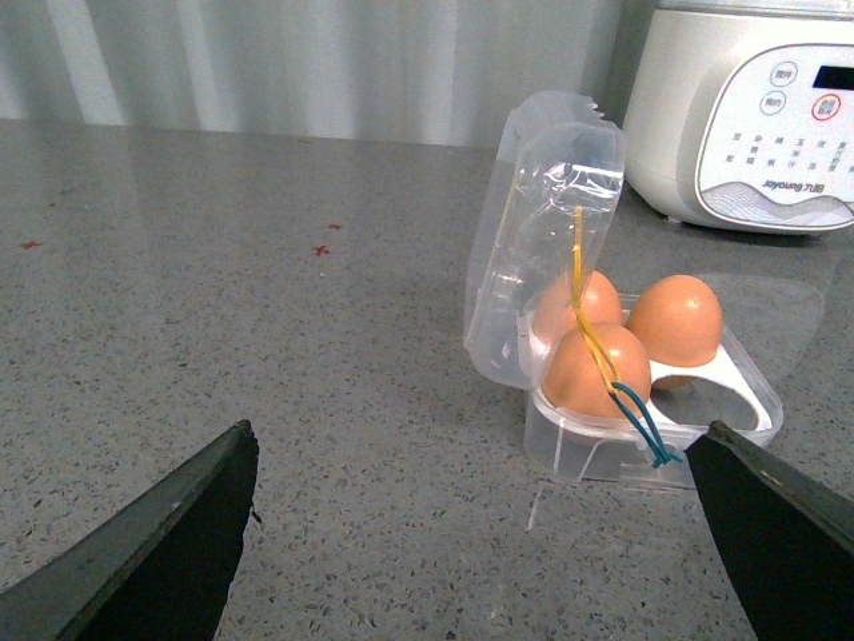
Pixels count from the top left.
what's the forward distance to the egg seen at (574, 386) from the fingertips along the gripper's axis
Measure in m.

Roughly 0.091 meters.

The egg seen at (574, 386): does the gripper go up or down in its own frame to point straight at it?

Shift down.

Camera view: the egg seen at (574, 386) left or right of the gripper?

For the egg seen at (574, 386), it's right.

